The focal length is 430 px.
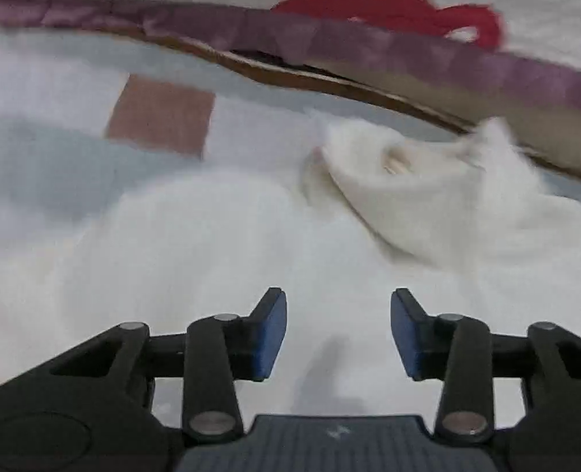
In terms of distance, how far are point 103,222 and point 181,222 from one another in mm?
46

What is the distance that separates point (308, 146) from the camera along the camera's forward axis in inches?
12.25

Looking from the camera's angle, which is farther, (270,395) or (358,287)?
(358,287)

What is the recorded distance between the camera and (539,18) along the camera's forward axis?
283 millimetres

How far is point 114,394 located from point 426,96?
1.212 ft

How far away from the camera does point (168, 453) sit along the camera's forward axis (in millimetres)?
56

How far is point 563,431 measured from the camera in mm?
52

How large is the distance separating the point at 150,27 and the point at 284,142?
6.06 inches

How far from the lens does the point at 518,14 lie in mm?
284

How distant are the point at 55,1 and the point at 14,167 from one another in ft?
0.552

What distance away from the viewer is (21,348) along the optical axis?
17.9 cm

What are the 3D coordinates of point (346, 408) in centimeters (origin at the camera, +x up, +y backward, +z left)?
(-8.8, -20.5, -2.6)

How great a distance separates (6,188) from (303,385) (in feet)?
0.665

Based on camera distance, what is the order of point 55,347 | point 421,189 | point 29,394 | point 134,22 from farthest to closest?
point 134,22, point 421,189, point 55,347, point 29,394

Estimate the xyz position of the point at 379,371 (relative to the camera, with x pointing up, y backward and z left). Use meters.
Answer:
(-0.073, -0.220, -0.046)

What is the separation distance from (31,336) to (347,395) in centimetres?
16.3

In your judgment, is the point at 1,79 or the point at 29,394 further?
the point at 1,79

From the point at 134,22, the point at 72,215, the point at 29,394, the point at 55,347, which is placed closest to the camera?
the point at 29,394

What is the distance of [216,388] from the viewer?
75 mm

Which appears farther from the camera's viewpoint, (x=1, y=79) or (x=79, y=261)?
(x=1, y=79)

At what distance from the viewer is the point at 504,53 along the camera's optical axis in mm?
315

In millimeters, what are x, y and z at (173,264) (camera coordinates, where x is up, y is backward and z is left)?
(-16, -231, 65)

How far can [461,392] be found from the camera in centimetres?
6.9
